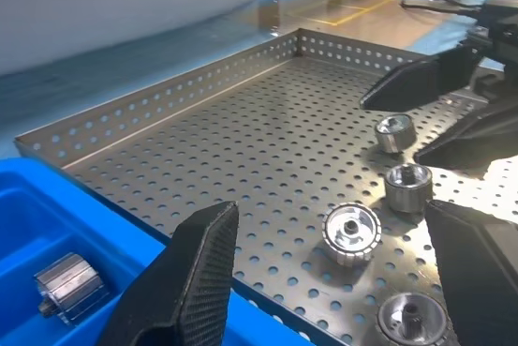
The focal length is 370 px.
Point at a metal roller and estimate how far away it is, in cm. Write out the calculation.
Pixel: (407, 181)
Endpoints: (408, 164), (408, 212)
Apparent span = 212 - 164 = 48 px
Physical span ~ 3.8 cm
Distance from the camera = focal length * physical span / apparent span = 370 * 3.8 / 48 = 29.3 cm
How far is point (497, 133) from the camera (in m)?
0.158
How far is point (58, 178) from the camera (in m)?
0.213
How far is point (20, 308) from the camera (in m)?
0.189
